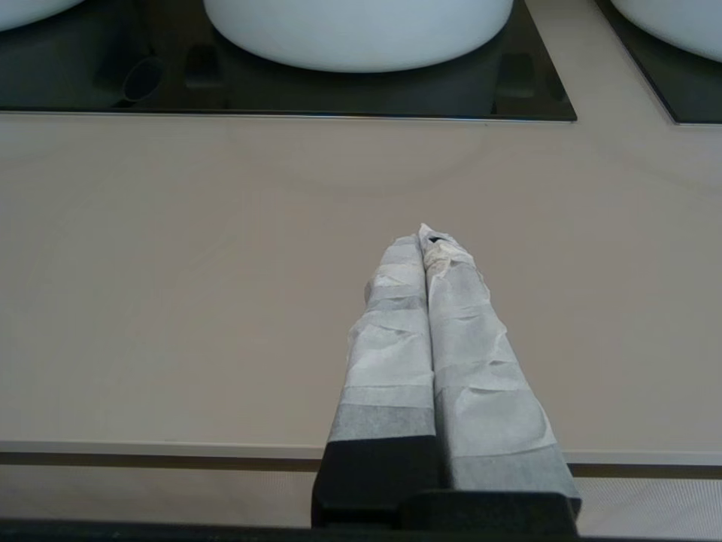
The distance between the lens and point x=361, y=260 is 0.310 metres.
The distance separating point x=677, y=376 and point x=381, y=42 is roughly 0.332 metres.
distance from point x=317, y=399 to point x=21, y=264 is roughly 0.217 metres
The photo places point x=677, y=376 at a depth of 0.252 metres.
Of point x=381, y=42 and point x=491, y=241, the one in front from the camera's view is point x=491, y=241.
